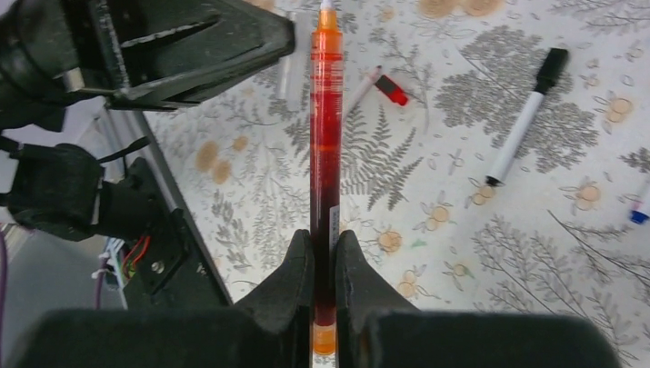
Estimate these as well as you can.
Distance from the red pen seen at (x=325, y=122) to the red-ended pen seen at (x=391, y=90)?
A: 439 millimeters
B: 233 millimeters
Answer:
B: 233 millimeters
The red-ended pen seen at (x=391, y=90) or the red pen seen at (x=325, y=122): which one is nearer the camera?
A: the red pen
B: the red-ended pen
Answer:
A: the red pen
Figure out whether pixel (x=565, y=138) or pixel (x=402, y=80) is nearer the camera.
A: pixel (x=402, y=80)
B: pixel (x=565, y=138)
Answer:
B: pixel (x=565, y=138)
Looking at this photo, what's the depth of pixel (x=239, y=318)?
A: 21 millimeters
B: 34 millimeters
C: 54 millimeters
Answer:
B: 34 millimeters
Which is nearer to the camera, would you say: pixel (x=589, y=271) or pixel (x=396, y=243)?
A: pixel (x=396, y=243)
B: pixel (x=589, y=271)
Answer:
B: pixel (x=589, y=271)
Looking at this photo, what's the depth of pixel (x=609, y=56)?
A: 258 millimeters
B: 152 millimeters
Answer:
A: 258 millimeters
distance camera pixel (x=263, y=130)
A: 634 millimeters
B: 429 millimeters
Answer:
B: 429 millimeters
